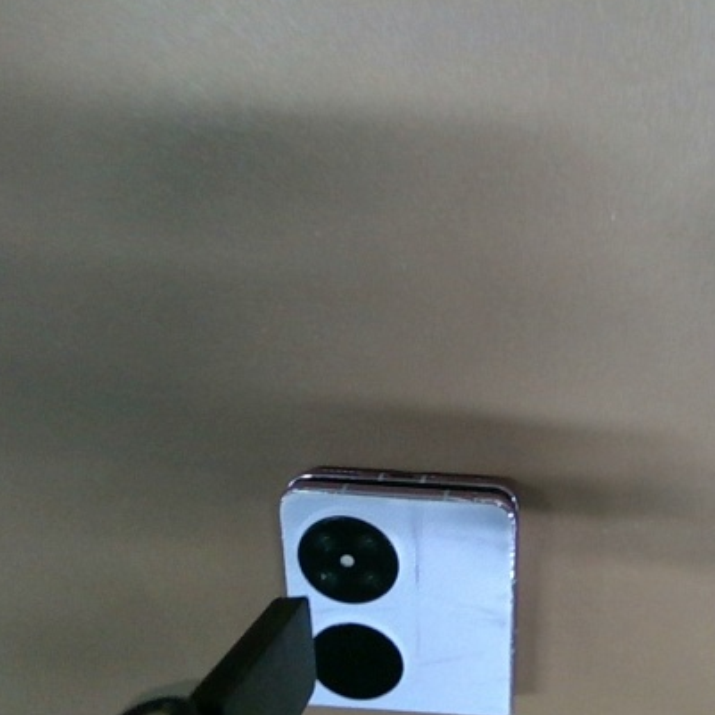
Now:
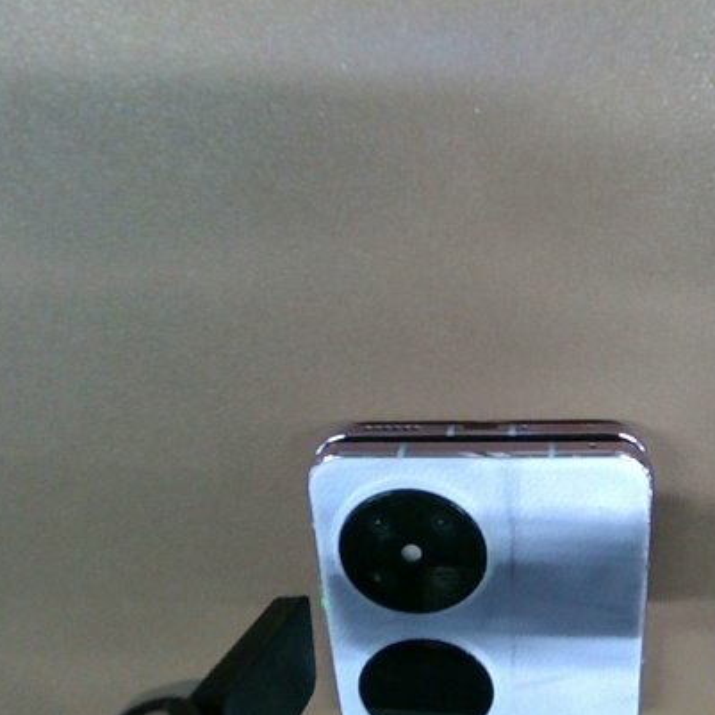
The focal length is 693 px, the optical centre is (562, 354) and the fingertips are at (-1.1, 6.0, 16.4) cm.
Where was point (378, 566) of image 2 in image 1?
[324, 568]
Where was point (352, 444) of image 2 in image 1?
[312, 482]
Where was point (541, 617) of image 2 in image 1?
[437, 614]
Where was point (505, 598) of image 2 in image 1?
[412, 597]
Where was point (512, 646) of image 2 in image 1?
[417, 633]
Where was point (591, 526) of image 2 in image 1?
[471, 551]
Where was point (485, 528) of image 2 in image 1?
[398, 547]
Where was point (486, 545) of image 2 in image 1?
[398, 559]
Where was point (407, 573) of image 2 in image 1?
[344, 574]
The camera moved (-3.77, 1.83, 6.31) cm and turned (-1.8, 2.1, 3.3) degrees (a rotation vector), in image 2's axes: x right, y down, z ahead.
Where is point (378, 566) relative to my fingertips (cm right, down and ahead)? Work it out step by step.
Match in image 1: (324, 568)
Lens distortion: small
Corrected for the turn = (324, 568) rotated by (1.8, -2.1, -3.3) degrees = (310, 561)
Shift in x = 310 - 378 = -68 px
Pixels from centre = 310 - 562 = -252 px
Depth = (focal length * move right - pixels from centre * move ahead) / shift = (693 * (-3.77) - (-252) * 6.31) / (-68) = (-2612.61 - (-1590.12)) / (-68) = -1022.49 / (-68) = 15.0 cm
Right of the camera = (x - centre x) * depth / focal length = (378 - 562) * 15.0 / 693 = -4.0 cm
Down from the camera = (y - centre y) * depth / focal length = (566 - 354) * 15.0 / 693 = 4.6 cm
From the fingertips = (right, down, depth) - fingertips = (-4.0, 4.6, 15.0) - (-1.1, 6.0, 16.4) = (-2.9, -1.4, -1.4) cm
Between the fingers? maybe
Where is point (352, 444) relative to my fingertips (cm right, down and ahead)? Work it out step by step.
Match in image 1: (312, 482)
Lens distortion: small
Corrected for the turn = (312, 482) rotated by (1.8, -2.1, -3.3) degrees = (292, 476)
Shift in x = 292 - 352 = -60 px
Pixels from centre = 292 - 562 = -270 px
Depth = (focal length * move right - pixels from centre * move ahead) / shift = (693 * (-3.77) - (-270) * 6.31) / (-60) = (-2612.61 - (-1703.7)) / (-60) = -908.91 / (-60) = 15.1 cm
Right of the camera = (x - centre x) * depth / focal length = (352 - 562) * 15.1 / 693 = -4.6 cm
Down from the camera = (y - centre y) * depth / focal length = (444 - 354) * 15.1 / 693 = 2.0 cm
From the fingertips = (right, down, depth) - fingertips = (-4.6, 2.0, 15.1) - (-1.1, 6.0, 16.4) = (-3.5, -4.0, -1.3) cm
Between the fingers? no
